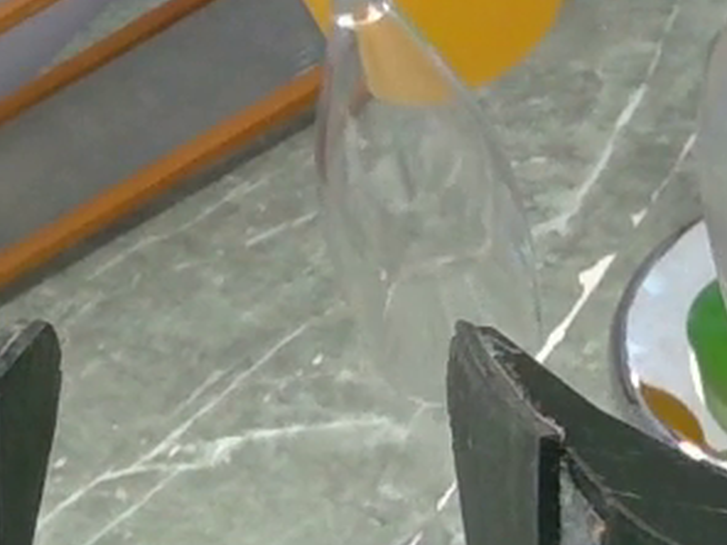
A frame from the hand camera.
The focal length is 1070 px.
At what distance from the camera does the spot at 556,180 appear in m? 0.536 meters
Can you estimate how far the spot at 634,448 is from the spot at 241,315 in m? 0.465 meters
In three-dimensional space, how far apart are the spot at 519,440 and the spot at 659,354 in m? 0.342 meters
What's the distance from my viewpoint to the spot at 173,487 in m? 0.501 meters
